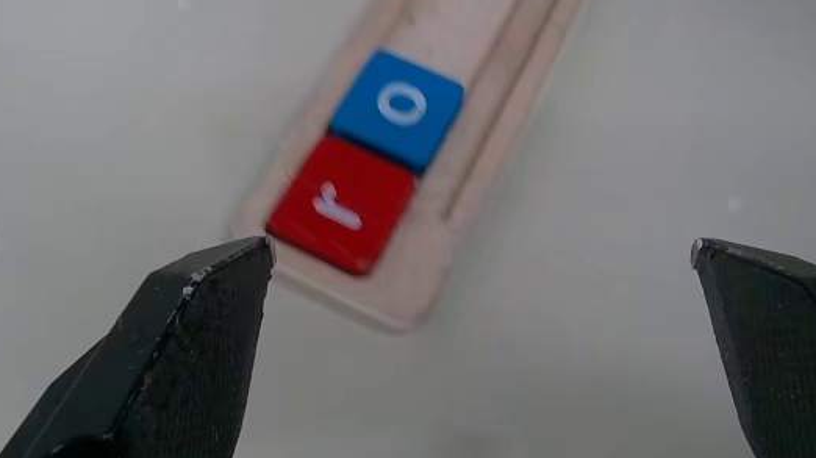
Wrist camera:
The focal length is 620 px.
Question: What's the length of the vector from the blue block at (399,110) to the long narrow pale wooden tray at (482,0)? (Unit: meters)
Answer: 0.053

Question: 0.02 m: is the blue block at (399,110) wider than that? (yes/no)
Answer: yes

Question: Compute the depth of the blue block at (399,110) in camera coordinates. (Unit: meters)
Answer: 0.176

